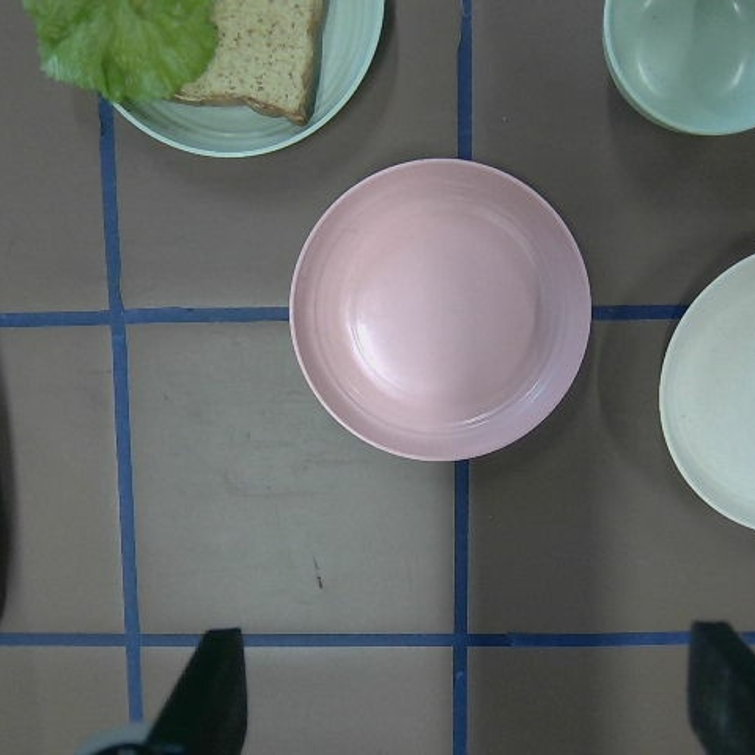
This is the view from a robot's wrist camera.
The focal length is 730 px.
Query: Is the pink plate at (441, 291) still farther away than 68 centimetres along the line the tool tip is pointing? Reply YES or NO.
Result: NO
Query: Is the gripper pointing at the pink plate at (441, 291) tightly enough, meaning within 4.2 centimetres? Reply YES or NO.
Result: NO
